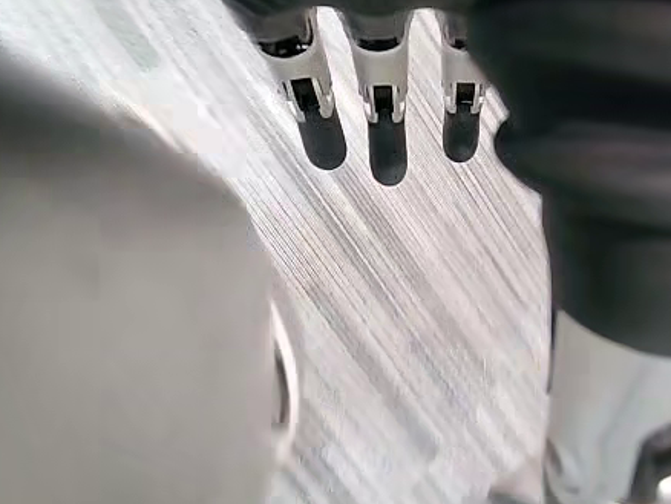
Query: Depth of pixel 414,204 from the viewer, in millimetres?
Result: 672 millimetres
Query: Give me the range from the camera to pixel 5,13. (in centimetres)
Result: 53.0 centimetres
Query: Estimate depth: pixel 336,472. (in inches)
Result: 23.0 inches
